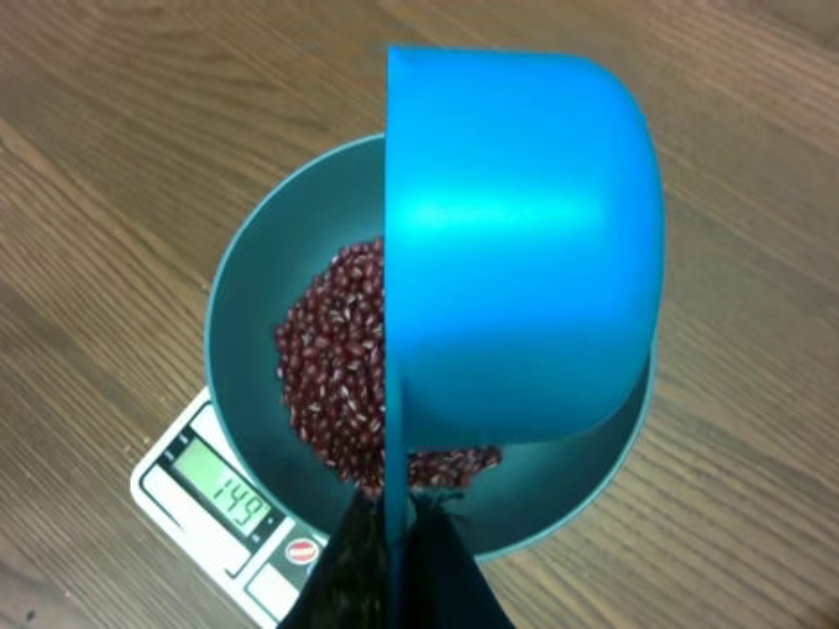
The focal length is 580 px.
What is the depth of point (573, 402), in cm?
9.5
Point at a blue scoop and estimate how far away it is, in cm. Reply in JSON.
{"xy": [526, 204], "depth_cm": 8.6}
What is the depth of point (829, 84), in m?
0.37
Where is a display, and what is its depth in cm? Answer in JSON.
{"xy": [199, 465], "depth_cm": 28.4}
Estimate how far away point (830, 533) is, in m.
0.29
